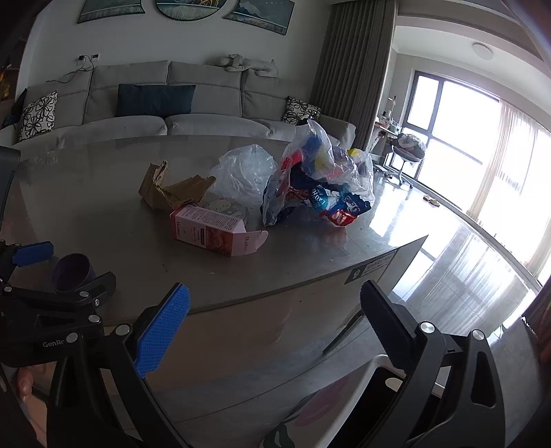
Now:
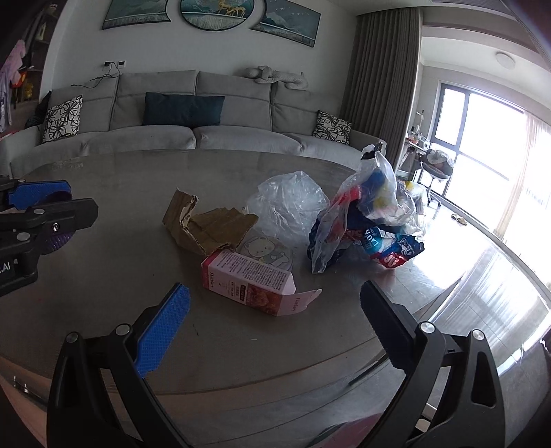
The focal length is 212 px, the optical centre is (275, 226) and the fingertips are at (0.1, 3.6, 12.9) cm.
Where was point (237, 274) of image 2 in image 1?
[197, 220]
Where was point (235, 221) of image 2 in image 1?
[197, 184]
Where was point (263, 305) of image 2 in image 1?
[219, 247]
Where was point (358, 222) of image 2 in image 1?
[303, 181]
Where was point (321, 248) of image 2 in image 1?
[269, 203]
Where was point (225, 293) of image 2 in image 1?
[189, 239]
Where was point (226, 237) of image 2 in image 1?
[190, 196]
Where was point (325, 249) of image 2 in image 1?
[274, 206]
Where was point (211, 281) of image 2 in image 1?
[177, 230]
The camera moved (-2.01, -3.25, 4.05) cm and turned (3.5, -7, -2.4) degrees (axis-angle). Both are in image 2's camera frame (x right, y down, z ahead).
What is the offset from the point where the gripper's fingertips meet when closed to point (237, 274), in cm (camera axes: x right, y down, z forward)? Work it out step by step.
Same point in image 1: (197, 220)
Lens distortion: small
With the camera's turn undone = (197, 220) rotated by (-3.5, 7, 2.4) degrees = (225, 230)
Disparity in y = 230 - 274 = -44 px
Pixels from centre = 230 - 226 = 4 px
Depth = (focal length * move down - pixels from centre * move ahead) / disparity = (212 * (-3.25) - 4 * 4.05) / (-44) = (-689 - 16.2) / (-44) = -705.2 / (-44) = 16.0 cm
Right of the camera = (x - centre x) * depth / focal length = (237 - 275) * 16.0 / 212 = -2.9 cm
Down from the camera = (y - centre y) * depth / focal length = (274 - 226) * 16.0 / 212 = 3.6 cm
From the fingertips = (right, down, depth) - fingertips = (-2.9, 3.6, 16.0) - (0.1, 3.6, 12.9) = (-3.0, 0.0, 3.1) cm
Would the fingertips close on that exact spot? no
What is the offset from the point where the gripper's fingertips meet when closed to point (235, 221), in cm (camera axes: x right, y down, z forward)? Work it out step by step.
Same point in image 1: (197, 184)
Lens distortion: too large to triangulate
Depth by eye ~ 19.6 cm
Right of the camera = (x - centre x) * depth / focal length = (235 - 275) * 19.6 / 212 = -3.7 cm
Down from the camera = (y - centre y) * depth / focal length = (221 - 226) * 19.6 / 212 = -0.5 cm
From the fingertips = (right, down, depth) - fingertips = (-3.7, -0.5, 19.6) - (0.1, 3.6, 12.9) = (-3.8, -4.1, 6.7) cm
Would the fingertips close on that exact spot? no
